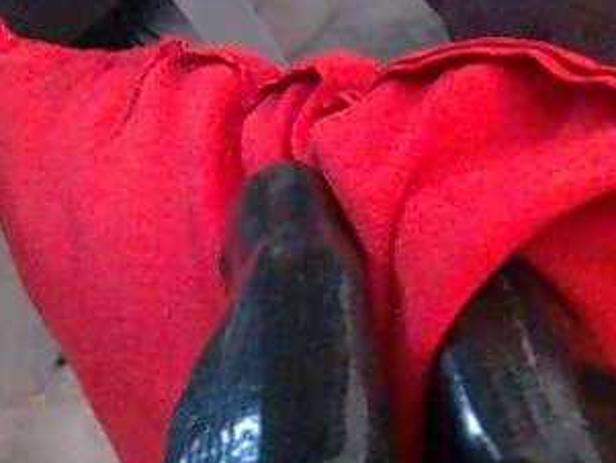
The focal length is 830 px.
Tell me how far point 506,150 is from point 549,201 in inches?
0.49

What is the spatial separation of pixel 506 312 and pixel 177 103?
0.294ft

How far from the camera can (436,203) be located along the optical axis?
0.241 ft

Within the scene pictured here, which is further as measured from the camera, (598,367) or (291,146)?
(291,146)

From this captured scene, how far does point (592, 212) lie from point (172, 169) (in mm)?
70

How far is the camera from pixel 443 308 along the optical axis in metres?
0.07

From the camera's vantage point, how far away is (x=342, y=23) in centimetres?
88.3

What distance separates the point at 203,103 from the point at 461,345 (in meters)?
0.08

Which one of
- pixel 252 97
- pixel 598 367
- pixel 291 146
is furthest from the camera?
pixel 252 97

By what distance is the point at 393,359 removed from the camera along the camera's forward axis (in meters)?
0.07

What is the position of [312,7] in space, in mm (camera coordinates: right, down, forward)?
(4, -250, 910)

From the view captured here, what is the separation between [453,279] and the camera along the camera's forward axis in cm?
6.7

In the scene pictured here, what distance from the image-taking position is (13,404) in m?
0.85

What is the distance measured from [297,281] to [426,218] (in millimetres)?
15

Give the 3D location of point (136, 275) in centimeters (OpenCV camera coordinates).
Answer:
(-2.6, 0.6, 12.3)

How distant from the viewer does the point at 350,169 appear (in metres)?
0.08

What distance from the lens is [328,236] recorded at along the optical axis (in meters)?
0.07

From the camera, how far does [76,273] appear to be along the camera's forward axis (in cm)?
13.6

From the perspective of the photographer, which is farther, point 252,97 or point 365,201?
point 252,97

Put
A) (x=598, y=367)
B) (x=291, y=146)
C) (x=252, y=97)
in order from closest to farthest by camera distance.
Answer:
(x=598, y=367) → (x=291, y=146) → (x=252, y=97)

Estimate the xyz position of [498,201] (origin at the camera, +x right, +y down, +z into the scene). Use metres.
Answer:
(0.016, -0.003, 0.070)

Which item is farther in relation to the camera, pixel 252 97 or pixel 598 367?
pixel 252 97
